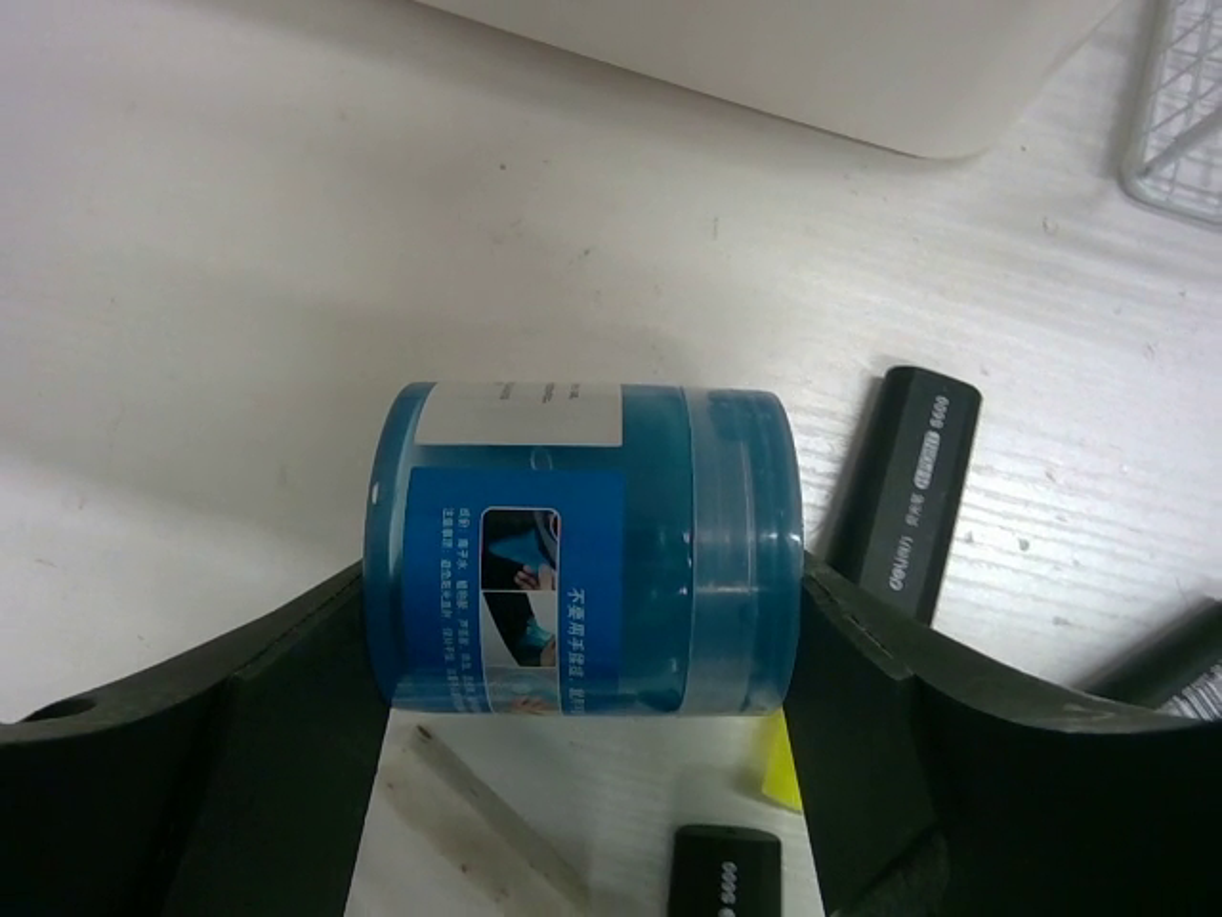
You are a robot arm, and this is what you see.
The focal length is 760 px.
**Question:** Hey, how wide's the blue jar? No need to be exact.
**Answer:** 0.07 metres.

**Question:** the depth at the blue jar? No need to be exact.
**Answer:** 0.12 metres.

